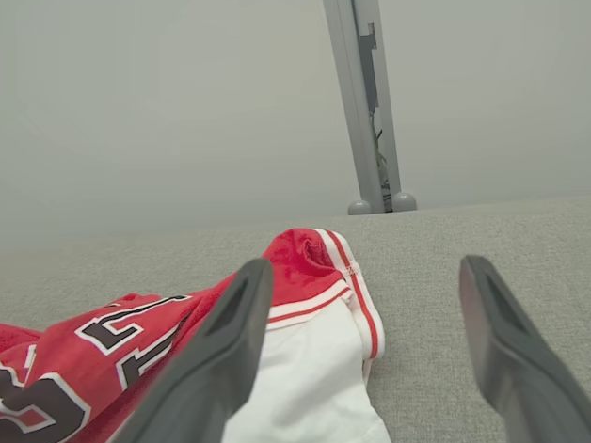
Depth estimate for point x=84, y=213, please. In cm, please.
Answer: around 90.4 cm
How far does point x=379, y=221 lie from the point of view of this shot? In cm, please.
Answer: around 43.9 cm
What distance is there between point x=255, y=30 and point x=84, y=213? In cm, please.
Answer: around 47.5 cm
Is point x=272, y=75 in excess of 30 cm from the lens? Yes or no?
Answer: yes
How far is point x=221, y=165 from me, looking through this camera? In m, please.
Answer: around 0.791 m
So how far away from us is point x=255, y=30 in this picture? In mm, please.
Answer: around 669 mm
